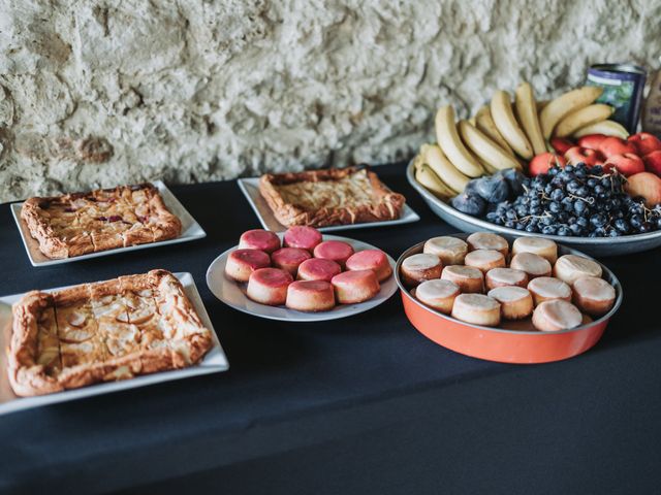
Next, the distance between the apple tart seen at column 103, row 332 and the orange round baking dish seen at column 504, row 337. No need to be exact.
Answer: The distance is about 0.5 m.
How long would a straight line from the banana seen at column 454, row 143 to the white rectangular plate seen at column 170, row 203 be? No need to be exact.
Answer: It comes to 0.5 m.
width check, the blue tin can vs 0.2 m: is it wider
Yes or no?
Answer: No
How far into the scene is the apple tart seen at column 103, row 332, counting from the camera? No need to be exact.
Answer: About 1.2 m from the camera.
Is the white round plate seen at column 285, row 314 nearer the camera than the blue tin can, or is it the reverse?
Answer: Should be the white round plate.
